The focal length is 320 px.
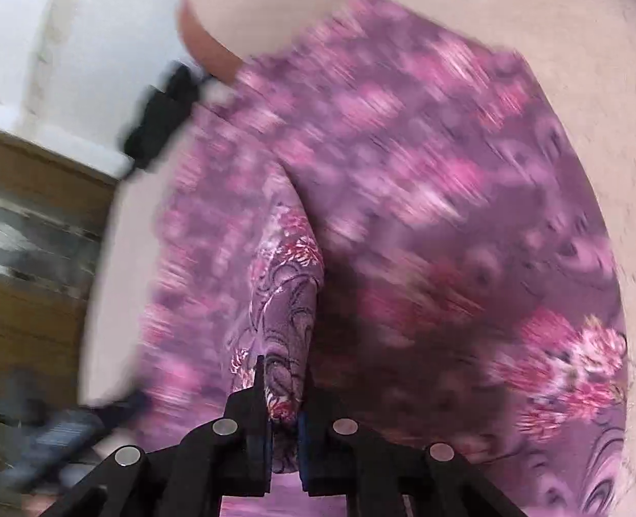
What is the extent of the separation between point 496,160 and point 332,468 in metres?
0.165

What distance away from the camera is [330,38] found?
0.974 feet

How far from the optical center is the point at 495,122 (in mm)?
155

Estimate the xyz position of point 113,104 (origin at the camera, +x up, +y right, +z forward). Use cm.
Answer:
(57.7, -71.1, 86.1)

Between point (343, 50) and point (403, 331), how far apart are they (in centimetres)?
27.4

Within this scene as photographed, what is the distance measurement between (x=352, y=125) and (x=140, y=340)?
0.374 meters

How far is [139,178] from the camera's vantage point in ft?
2.278

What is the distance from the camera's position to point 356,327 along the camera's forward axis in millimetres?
172

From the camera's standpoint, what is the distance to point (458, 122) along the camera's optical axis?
172 millimetres

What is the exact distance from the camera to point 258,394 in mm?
98

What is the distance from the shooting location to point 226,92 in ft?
1.765

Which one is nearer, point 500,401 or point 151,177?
point 500,401

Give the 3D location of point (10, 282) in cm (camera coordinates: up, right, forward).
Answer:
(-6.6, -111.7, 74.1)

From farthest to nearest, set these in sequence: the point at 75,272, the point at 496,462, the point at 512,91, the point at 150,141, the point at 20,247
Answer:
the point at 75,272
the point at 20,247
the point at 150,141
the point at 512,91
the point at 496,462

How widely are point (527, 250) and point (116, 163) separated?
4.817 feet

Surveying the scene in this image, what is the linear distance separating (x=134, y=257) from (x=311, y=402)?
1.722 ft

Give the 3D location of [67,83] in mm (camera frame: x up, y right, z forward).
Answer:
(651, -847, 714)

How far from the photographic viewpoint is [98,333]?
562mm

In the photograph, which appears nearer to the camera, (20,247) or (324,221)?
(324,221)

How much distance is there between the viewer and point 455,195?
0.160 metres

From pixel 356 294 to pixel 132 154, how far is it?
71.6cm

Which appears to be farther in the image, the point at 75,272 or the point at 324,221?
the point at 75,272

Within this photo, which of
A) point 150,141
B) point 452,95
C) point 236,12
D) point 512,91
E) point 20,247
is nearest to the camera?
point 512,91
